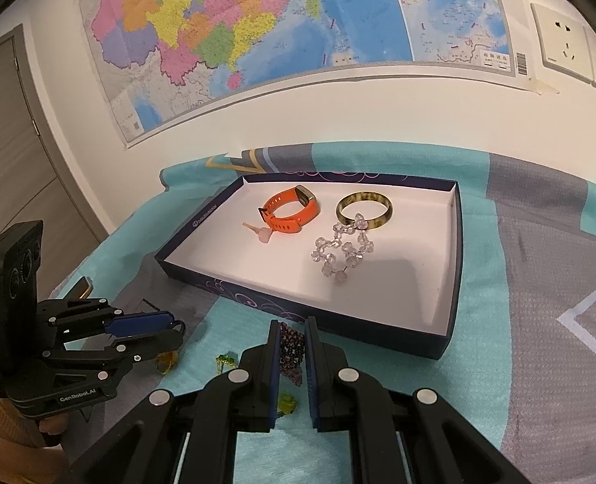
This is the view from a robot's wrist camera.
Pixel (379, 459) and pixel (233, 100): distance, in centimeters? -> 47.7
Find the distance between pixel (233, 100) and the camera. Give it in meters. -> 0.388
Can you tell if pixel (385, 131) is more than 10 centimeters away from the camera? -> yes
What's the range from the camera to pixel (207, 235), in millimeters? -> 315
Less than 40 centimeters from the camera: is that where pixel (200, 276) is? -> yes
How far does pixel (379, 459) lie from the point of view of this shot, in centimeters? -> 3.9
